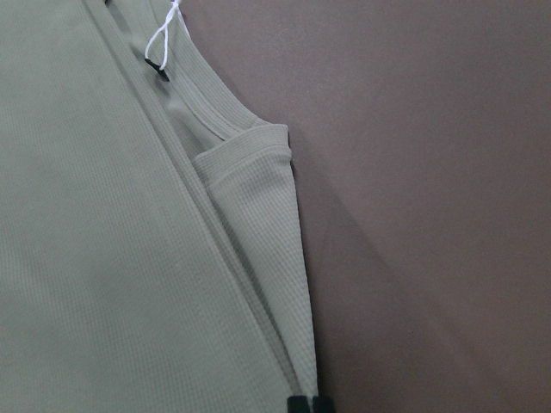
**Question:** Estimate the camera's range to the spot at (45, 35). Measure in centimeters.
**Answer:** roughly 28.7 cm

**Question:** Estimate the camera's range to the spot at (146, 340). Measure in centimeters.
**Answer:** roughly 20.4 cm

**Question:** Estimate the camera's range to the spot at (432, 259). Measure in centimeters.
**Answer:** roughly 19.9 cm

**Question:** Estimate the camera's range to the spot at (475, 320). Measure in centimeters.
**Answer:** roughly 18.7 cm

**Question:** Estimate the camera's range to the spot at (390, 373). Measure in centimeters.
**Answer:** roughly 18.7 cm

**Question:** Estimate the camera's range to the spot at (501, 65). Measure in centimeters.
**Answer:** roughly 22.1 cm

